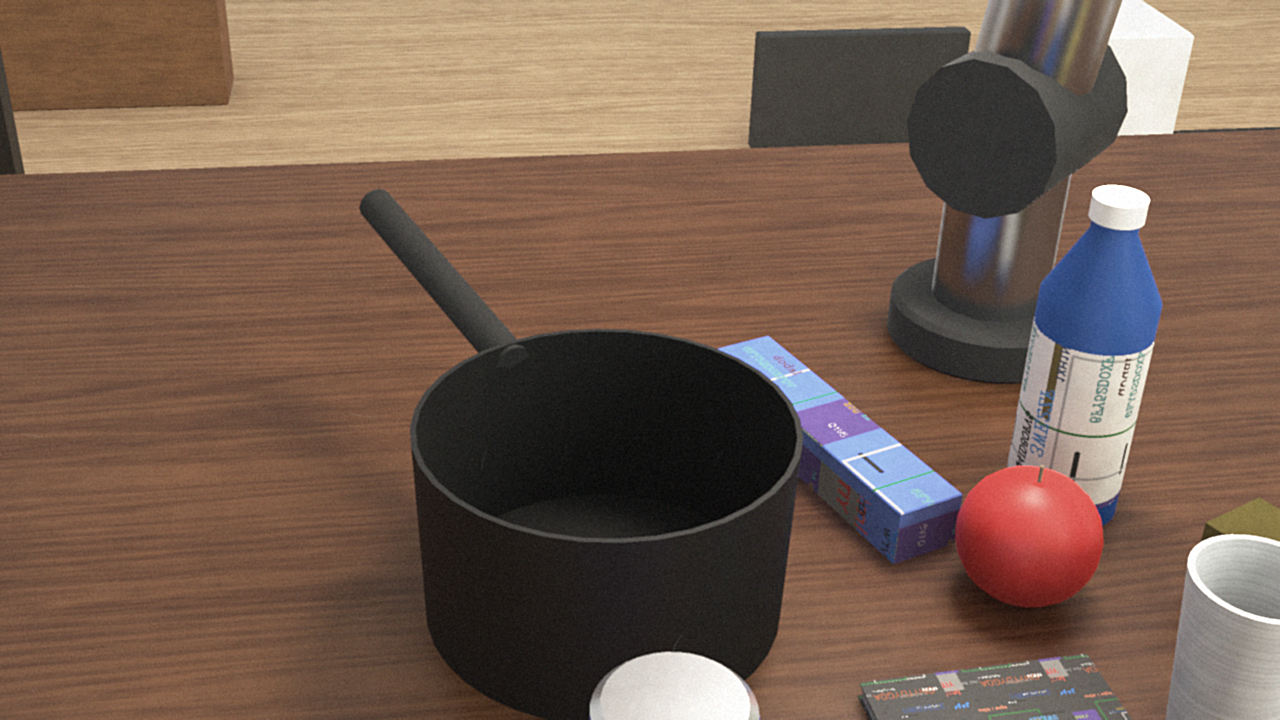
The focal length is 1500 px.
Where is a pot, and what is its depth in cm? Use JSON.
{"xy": [591, 474], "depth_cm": 89.6}
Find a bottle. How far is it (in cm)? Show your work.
Location: (1090, 353)
Endpoints: (1031, 337), (1148, 364)
Size in the image = sqrt((1148 - 1031)**2 + (364 - 337)**2) = 120 px
Real size ~ 6.5 cm
Distance = focal length * real size / size in the image = 1500 * 6.5 / 120 = 81.2 cm
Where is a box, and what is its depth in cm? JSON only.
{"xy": [860, 462], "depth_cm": 88.3}
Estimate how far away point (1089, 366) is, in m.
0.83
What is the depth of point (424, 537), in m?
0.75
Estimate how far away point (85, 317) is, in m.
1.08
